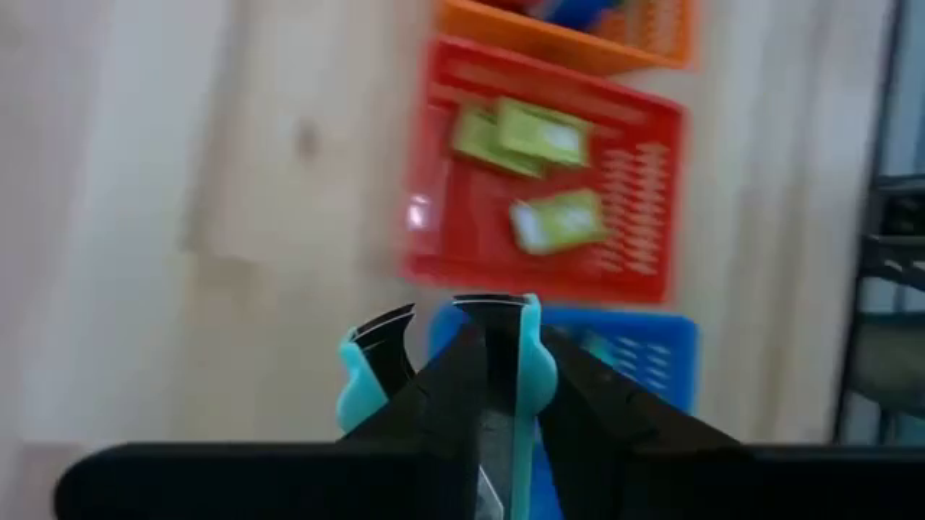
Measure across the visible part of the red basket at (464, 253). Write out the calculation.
Physical size ≈ 16.6 cm
Edges: (411, 157), (674, 189)
Apparent size = √((674 − 411)² + (189 − 157)²) = 265 px
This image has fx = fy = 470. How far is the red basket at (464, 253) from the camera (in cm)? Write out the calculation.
Depth = focal length × physical size / apparent size = 470 × 16.6 / 265 = 29.4 cm
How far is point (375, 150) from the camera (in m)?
0.30
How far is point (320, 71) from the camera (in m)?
0.29
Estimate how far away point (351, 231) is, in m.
0.29
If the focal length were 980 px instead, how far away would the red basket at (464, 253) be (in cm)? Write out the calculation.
Depth = focal length × physical size / apparent size = 980 × 16.6 / 265 = 61.4 cm
